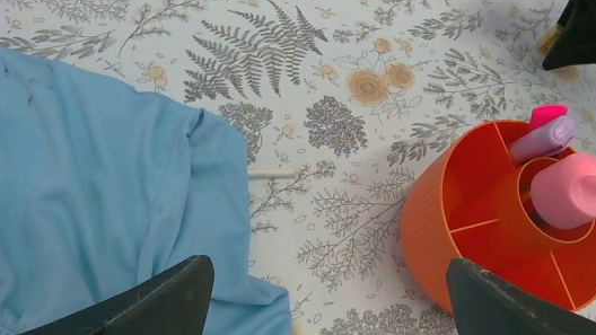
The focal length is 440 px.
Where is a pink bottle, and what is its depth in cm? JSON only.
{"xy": [576, 192], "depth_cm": 25.6}
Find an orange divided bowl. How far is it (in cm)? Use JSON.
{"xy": [463, 210], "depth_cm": 34.5}
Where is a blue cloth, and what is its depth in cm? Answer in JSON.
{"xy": [112, 182], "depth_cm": 31.7}
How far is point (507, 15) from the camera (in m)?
0.526
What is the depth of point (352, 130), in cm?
41.1
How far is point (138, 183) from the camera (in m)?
0.323
